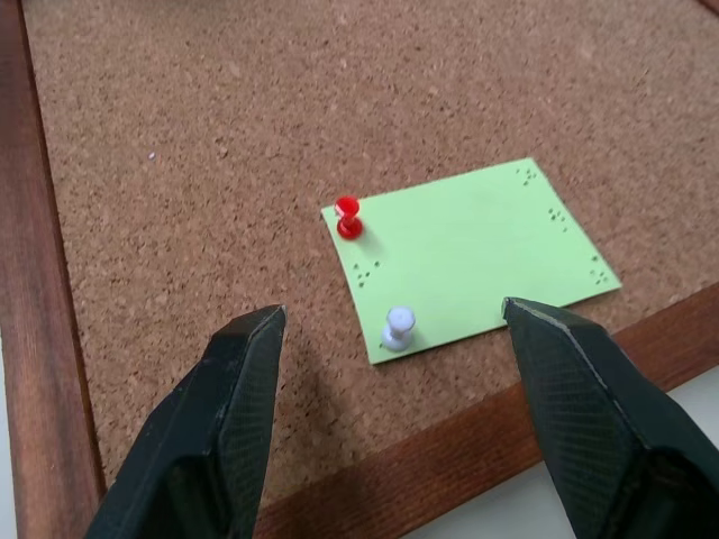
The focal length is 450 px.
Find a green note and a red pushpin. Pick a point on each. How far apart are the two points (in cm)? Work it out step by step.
Green note: at (451, 246), depth ≈ 13.2 cm
Red pushpin: at (345, 207), depth ≈ 12.3 cm
Difference across the image ≈ 3.3 cm
Depth difference = 13.2 - 12.3 = 0.9 cm
Distance = √(difference across the image² + depth difference²) = √(3.3² + 0.9²) = 3.4 cm
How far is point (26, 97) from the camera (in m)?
0.157
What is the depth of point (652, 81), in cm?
16.3
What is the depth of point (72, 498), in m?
0.101
